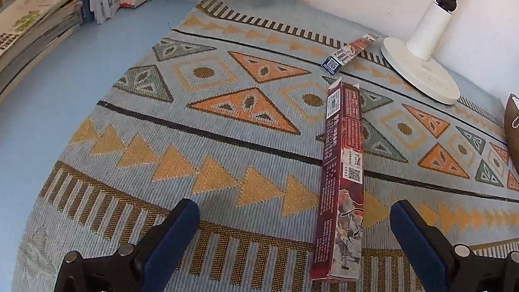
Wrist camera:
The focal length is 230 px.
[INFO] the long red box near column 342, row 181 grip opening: 3cm
